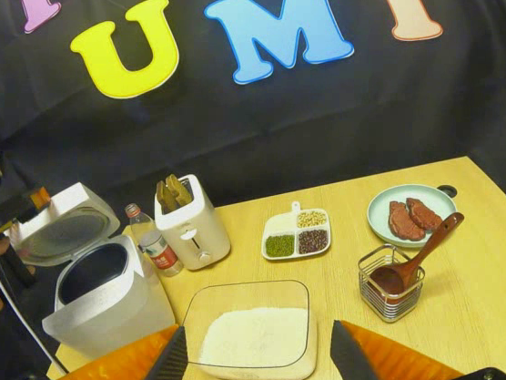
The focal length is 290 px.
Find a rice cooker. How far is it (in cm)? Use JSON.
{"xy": [97, 293], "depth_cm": 42.5}
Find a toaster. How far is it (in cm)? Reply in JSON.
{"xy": [193, 225], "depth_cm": 61.9}
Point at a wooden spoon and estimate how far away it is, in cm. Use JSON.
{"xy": [441, 233], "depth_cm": 31.8}
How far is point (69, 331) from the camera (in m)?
0.379
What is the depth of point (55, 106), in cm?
72.9
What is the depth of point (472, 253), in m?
0.432
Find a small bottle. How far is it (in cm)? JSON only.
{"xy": [152, 243], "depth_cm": 63.8}
